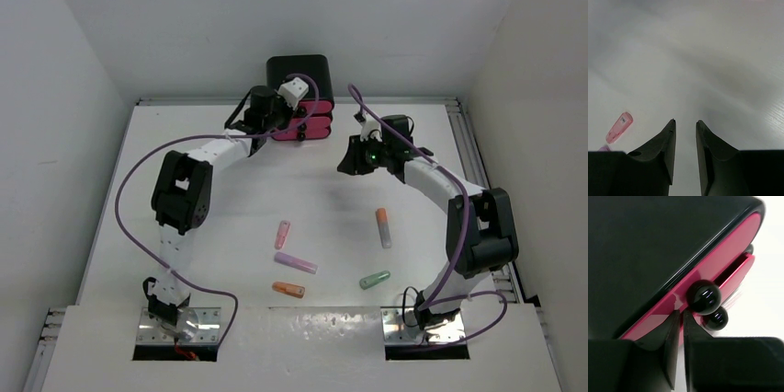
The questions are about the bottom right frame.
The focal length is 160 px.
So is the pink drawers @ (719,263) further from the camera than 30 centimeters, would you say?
nope
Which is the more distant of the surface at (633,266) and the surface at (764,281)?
the surface at (764,281)
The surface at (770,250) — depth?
29.8 centimeters
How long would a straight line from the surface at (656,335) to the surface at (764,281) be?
25.1 centimeters
